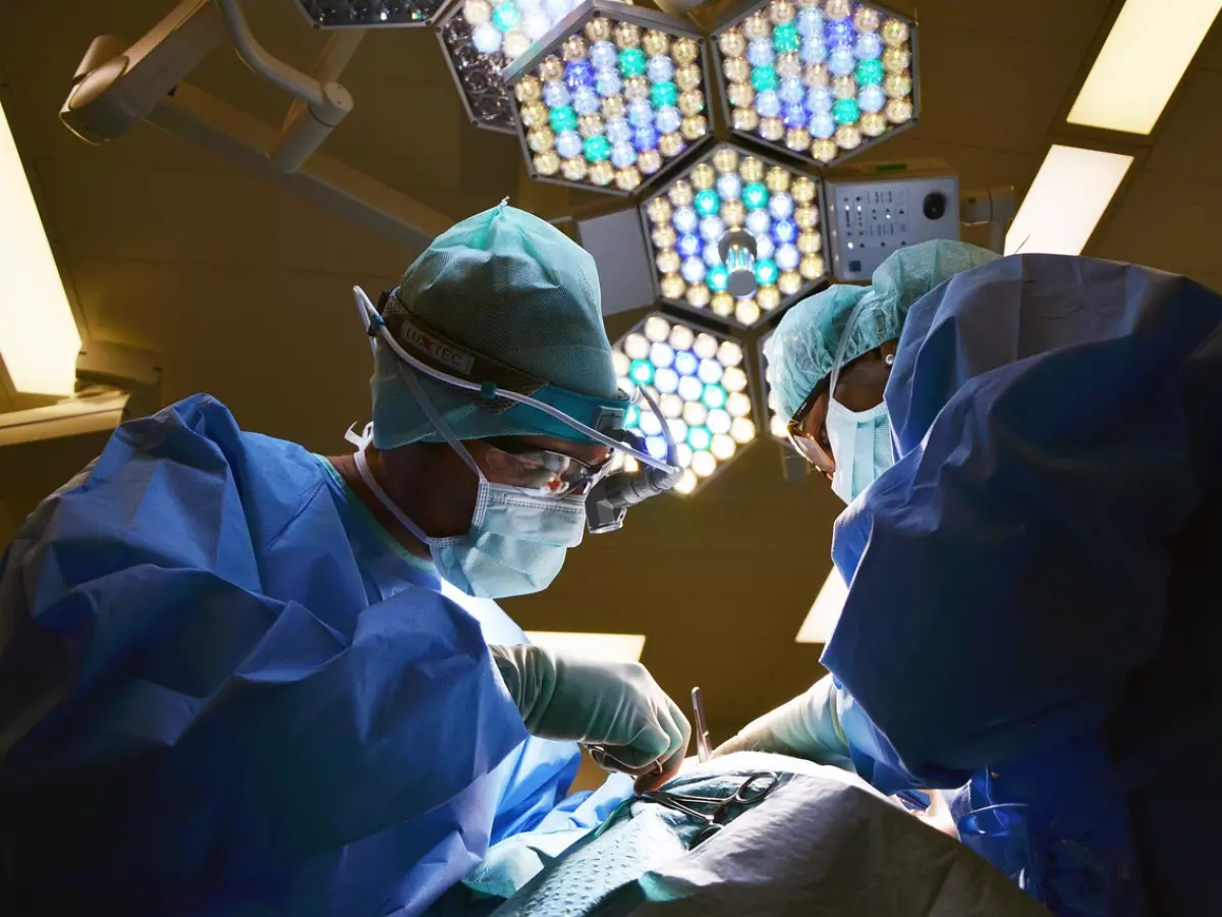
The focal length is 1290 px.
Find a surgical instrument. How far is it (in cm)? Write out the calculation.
Pixel: (701, 726)
Opposite edges: (696, 687), (704, 762)
Size in the image = √((704 - 696)² + (762 - 687)²) = 75 px
Physical size ≈ 5.9 cm
Distance = focal length · physical size / size in the image = 1290 · 5.9 / 75 = 101.5 cm
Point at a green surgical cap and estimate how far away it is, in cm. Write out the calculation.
Pixel: (497, 320)
Opposite edges: (375, 438), (580, 247)
Size in the image = √((580 - 375)² + (438 - 247)²) = 280 px
Physical size ≈ 20.4 cm
Distance = focal length · physical size / size in the image = 1290 · 20.4 / 280 = 94.0 cm
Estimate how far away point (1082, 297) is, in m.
0.712
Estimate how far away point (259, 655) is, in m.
0.728
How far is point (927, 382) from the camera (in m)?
0.733
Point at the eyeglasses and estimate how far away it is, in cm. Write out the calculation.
Pixel: (546, 470)
Opposite edges: (489, 444), (600, 479)
Size in the image = √((600 - 489)² + (479 - 444)²) = 116 px
Physical size ≈ 8.7 cm
Distance = focal length · physical size / size in the image = 1290 · 8.7 / 116 = 96.7 cm
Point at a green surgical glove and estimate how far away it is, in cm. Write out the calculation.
Pixel: (597, 708)
Opposite edges: (489, 649), (684, 752)
Size in the image = √((684 - 489)² + (752 - 649)²) = 221 px
Physical size ≈ 15.6 cm
Distance = focal length · physical size / size in the image = 1290 · 15.6 / 221 = 91.1 cm
